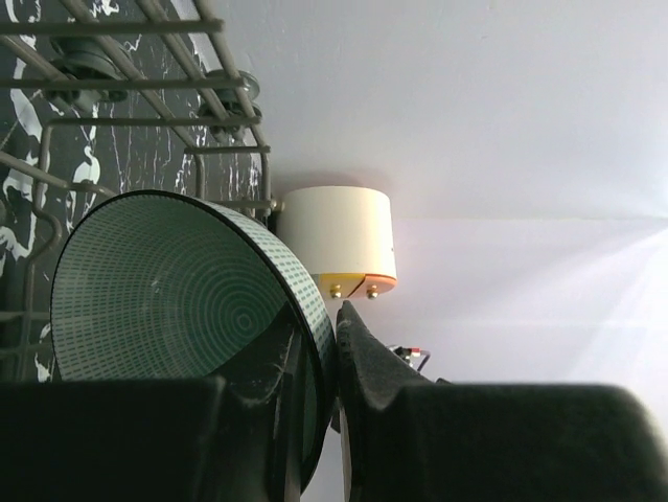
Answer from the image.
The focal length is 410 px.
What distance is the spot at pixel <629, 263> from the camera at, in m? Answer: 0.915 m
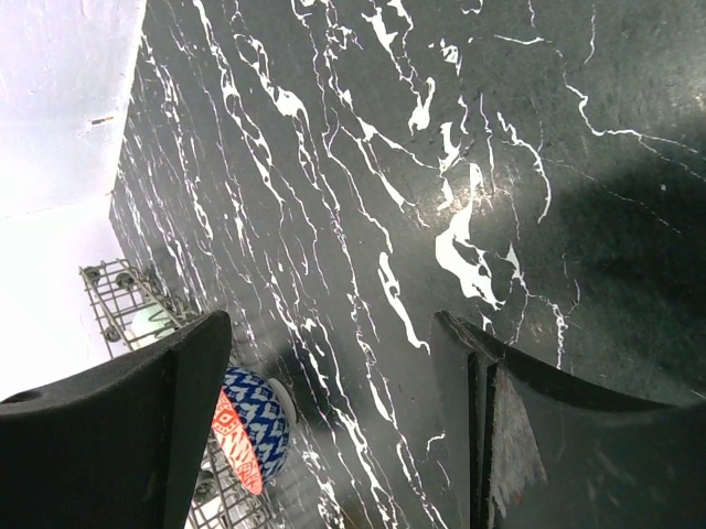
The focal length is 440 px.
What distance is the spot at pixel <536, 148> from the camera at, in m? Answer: 0.141 m
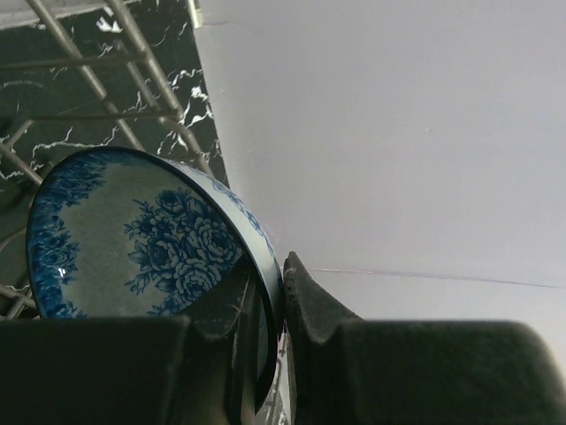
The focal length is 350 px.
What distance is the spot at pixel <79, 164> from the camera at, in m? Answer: 0.136 m
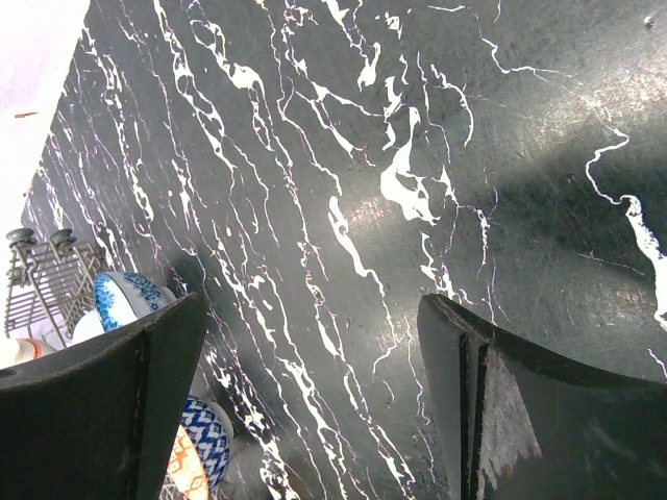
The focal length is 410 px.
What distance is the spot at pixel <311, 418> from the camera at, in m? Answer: 0.337 m
